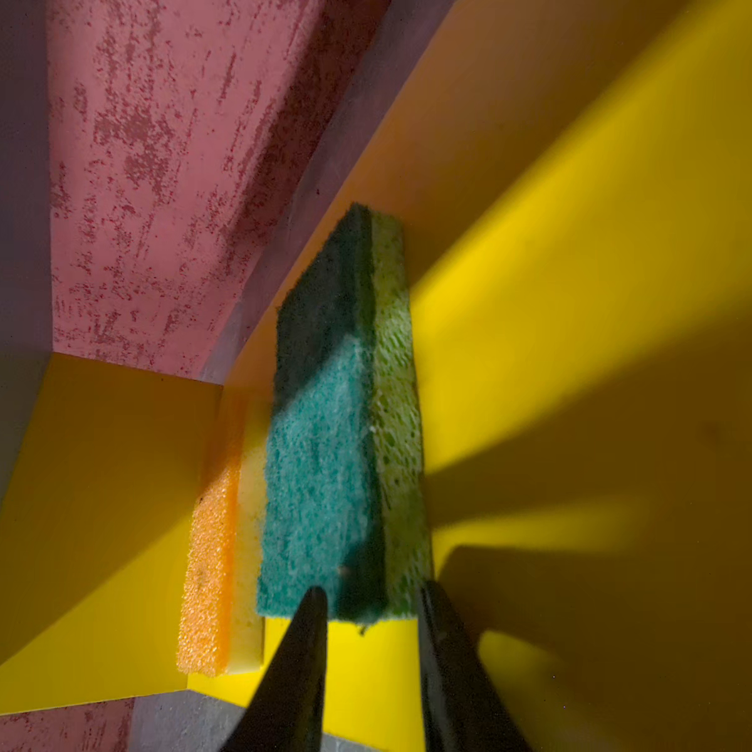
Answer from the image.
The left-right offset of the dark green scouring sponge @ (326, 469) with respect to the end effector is 1.0 cm left.
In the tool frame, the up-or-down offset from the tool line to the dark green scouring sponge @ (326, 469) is 1.1 cm up.
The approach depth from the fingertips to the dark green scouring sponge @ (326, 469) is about 3.1 cm.
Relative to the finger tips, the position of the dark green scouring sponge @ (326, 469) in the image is higher.
